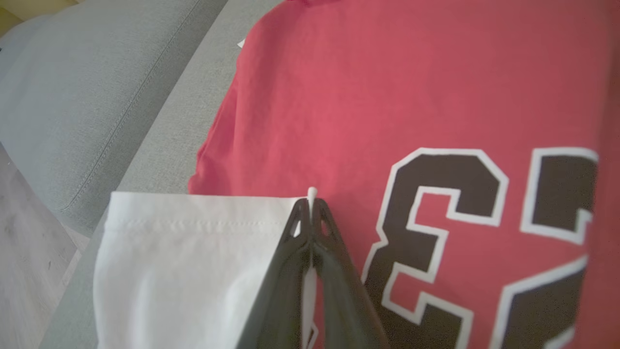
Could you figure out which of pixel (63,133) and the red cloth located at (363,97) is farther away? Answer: Farther: pixel (63,133)
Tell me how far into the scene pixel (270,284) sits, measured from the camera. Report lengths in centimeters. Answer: It's 6.4 cm away.
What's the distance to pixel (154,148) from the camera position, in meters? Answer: About 0.226 m.
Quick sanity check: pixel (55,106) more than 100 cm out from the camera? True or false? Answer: false
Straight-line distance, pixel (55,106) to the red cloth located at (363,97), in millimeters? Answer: Best guess: 602 mm.
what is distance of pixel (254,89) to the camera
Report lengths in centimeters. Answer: 14.8 cm or so.
